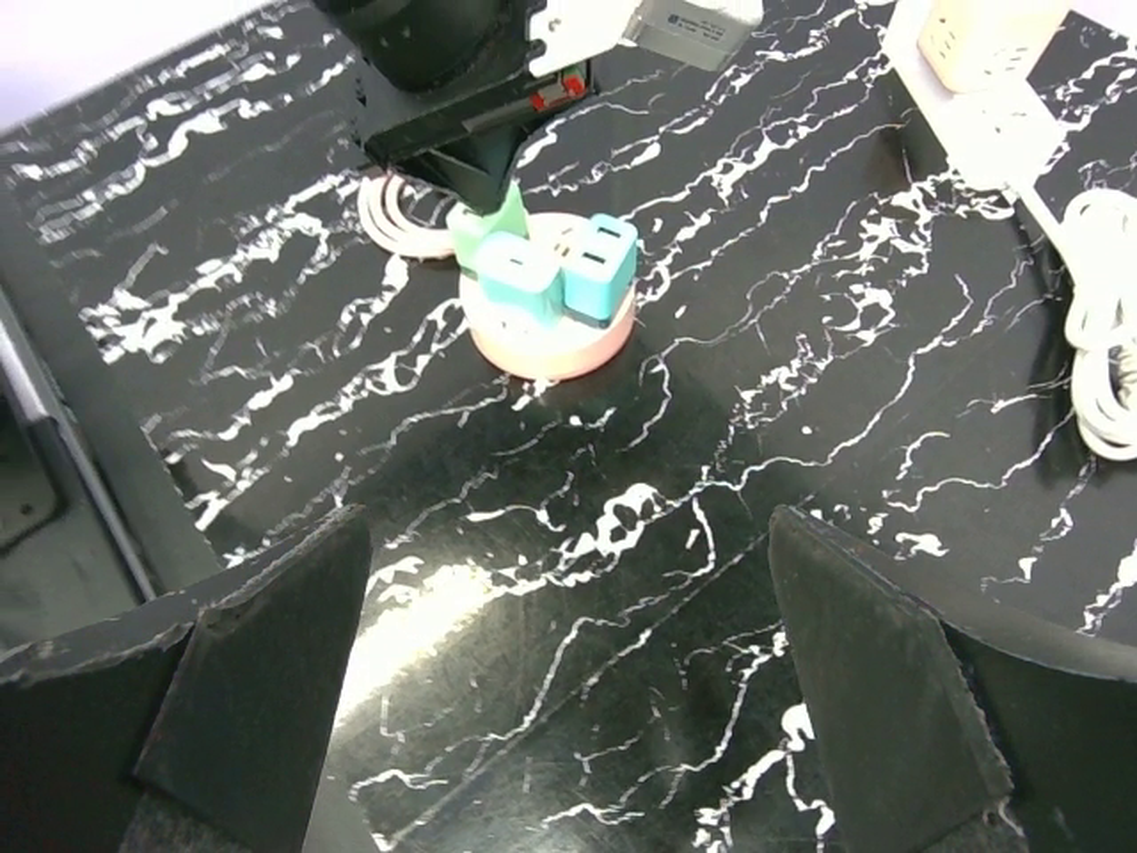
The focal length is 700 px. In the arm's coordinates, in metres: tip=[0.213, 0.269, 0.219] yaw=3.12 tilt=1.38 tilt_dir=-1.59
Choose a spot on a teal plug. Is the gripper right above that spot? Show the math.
Teal plug: at (601, 256)
Spot straight below the gripper: (602, 686)
Error right in the picture ~ 0.008 m
Error up in the picture ~ 0.189 m
Picture right, in the arm's axes = (cos(yaw), sin(yaw)) = (cos(3.12), sin(3.12)) = (-1.000, 0.022)
Picture up, in the arm's axes = (-sin(yaw), cos(yaw)) = (-0.022, -1.000)
Move = error right * picture right + error up * picture up = 0.008 * (-1.000, 0.022) + 0.189 * (-0.022, -1.000) = (-0.012, -0.189) m
New position = tip + move = (0.213, 0.269) + (-0.012, -0.189) = (0.201, 0.080) m
Length of the move = sqrt((-0.012)**2 + (-0.189)**2) = 0.189 m
Lined up (within 0.02 m)? 0.189 >= 0.02, so no
